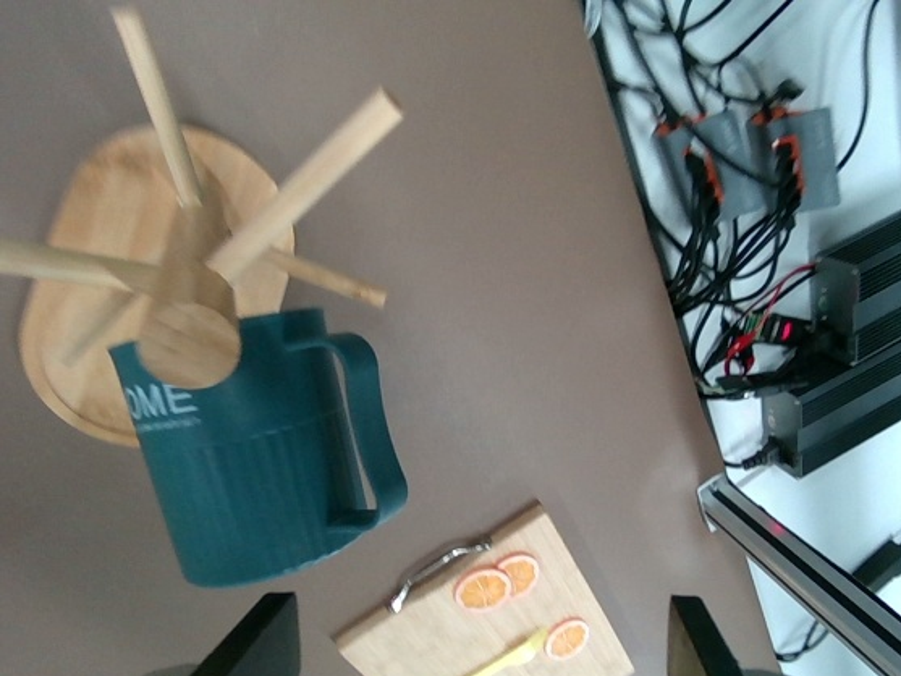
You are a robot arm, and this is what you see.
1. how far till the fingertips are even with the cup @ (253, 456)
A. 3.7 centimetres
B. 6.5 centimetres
B. 6.5 centimetres
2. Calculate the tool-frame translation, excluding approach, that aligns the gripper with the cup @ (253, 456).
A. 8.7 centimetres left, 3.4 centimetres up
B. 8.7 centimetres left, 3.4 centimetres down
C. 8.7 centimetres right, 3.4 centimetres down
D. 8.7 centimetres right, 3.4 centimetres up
A. 8.7 centimetres left, 3.4 centimetres up
